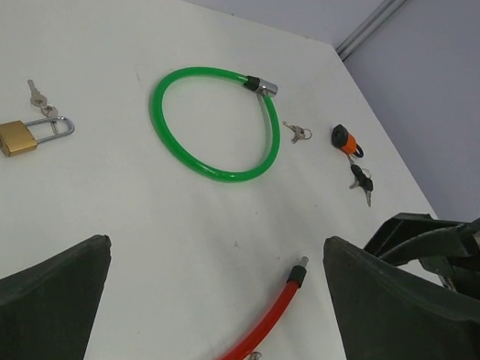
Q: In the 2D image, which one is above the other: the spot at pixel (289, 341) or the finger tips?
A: the finger tips
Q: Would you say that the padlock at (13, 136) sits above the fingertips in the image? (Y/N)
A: Y
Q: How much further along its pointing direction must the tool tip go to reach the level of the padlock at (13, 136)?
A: 16.2 centimeters
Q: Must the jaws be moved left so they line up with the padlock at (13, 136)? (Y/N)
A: Y
